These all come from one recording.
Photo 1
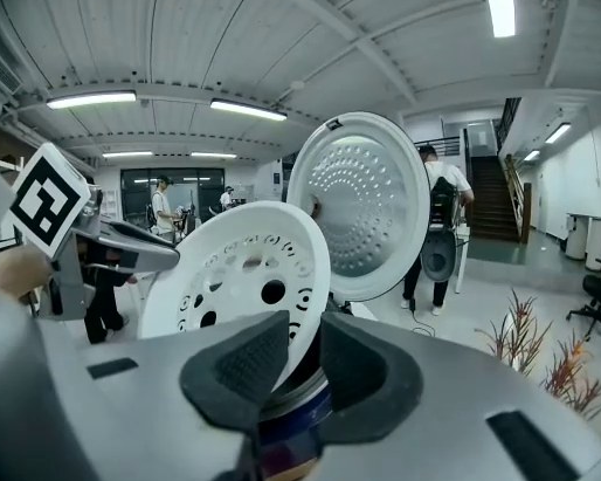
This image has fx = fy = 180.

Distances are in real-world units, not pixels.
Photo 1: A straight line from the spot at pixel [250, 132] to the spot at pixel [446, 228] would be 4.20 m long.
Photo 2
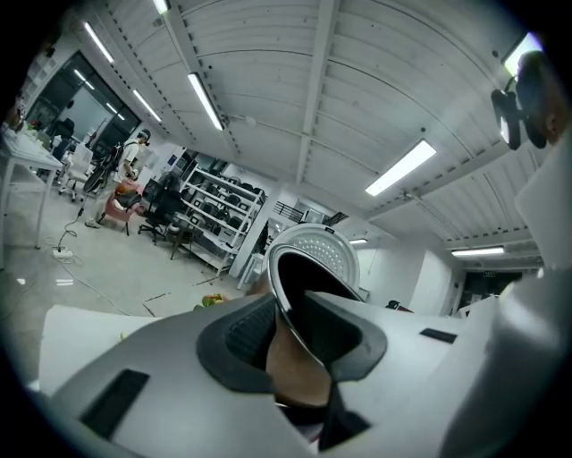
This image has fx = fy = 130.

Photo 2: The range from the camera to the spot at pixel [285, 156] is 2.72 m.
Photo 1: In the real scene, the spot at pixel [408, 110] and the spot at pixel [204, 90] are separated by 3.15 m, point to point.
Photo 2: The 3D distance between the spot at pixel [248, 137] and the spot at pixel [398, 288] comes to 4.94 m.
